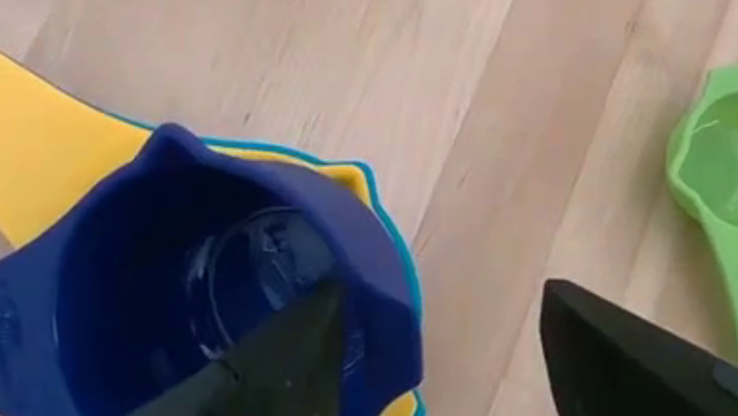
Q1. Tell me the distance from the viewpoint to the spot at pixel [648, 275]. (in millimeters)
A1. 225

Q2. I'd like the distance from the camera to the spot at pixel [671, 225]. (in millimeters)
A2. 229

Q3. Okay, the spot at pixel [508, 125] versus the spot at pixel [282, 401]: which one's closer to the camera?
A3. spot at pixel [282, 401]

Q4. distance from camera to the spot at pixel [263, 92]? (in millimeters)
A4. 208

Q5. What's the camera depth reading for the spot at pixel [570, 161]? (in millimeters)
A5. 225

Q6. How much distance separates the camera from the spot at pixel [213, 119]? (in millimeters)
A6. 204

